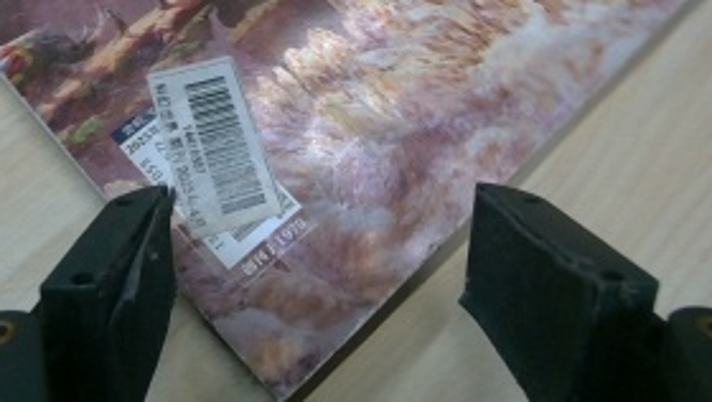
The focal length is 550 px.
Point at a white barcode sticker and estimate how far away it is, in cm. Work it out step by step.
Pixel: (217, 148)
Edges: (167, 164), (255, 132)
Apparent size = √((255 - 167)² + (164 - 132)²) = 94 px
Physical size ≈ 2.2 cm
Depth = focal length · physical size / apparent size = 550 · 2.2 / 94 = 12.9 cm
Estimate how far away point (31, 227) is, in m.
0.118
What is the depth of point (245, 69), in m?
0.134
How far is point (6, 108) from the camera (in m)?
0.129
